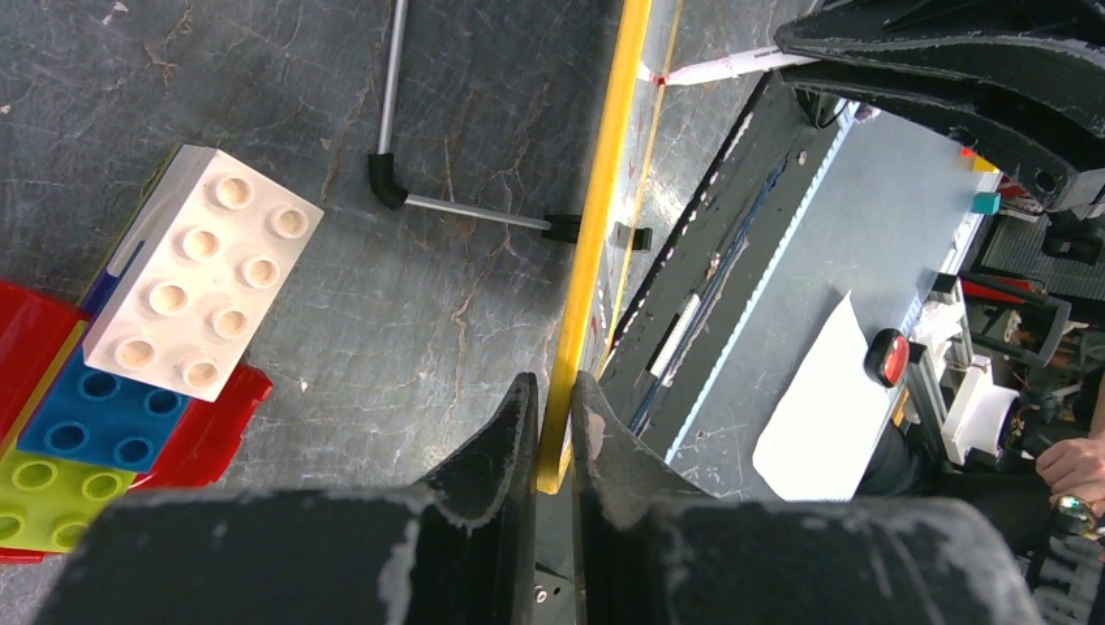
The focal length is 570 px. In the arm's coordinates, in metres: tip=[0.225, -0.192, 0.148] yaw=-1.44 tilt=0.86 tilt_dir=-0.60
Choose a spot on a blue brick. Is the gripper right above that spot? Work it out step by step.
Blue brick: at (104, 419)
Where the gripper would land: (363, 286)
Offset right in the image ~ -0.097 m
Offset up in the image ~ -0.012 m
Image right, in the arm's axes = (cos(yaw), sin(yaw)) = (cos(-1.44), sin(-1.44)) = (0.130, -0.991)
Image up, in the arm's axes = (-sin(yaw), cos(yaw)) = (0.991, 0.130)
Move = offset right * image right + offset up * image up = -0.097 * (0.130, -0.991) + (-0.012) * (0.991, 0.130) = (-0.025, 0.095) m
Target = tip + move = (0.225, -0.192) + (-0.025, 0.095) = (0.200, -0.097) m
Distance to move = sqrt((-0.025)**2 + 0.095**2) = 0.098 m
Lined up (within 0.02 m)? 0.098 >= 0.02, so no
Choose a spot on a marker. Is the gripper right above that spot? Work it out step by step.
Marker: at (765, 59)
Where the gripper would land: (363, 286)
Offset right in the image ~ 0.145 m
Offset up in the image ~ 0.098 m
Image right, in the arm's axes = (cos(yaw), sin(yaw)) = (cos(-1.44), sin(-1.44)) = (0.130, -0.991)
Image up, in the arm's axes = (-sin(yaw), cos(yaw)) = (0.991, 0.130)
Move = offset right * image right + offset up * image up = 0.145 * (0.130, -0.991) + 0.098 * (0.991, 0.130) = (0.116, -0.131) m
Target = tip + move = (0.225, -0.192) + (0.116, -0.131) = (0.341, -0.323) m
Distance to move = sqrt(0.116**2 + (-0.131)**2) = 0.175 m
Lined up (within 0.02 m)? 0.175 >= 0.02, so no
